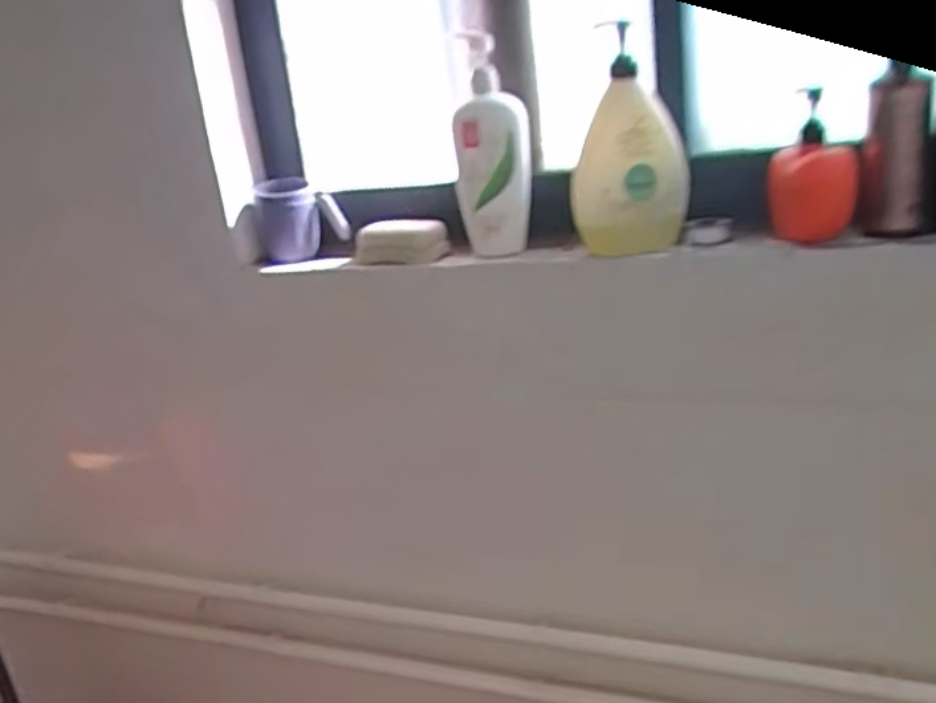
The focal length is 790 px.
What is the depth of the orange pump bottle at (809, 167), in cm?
85.2
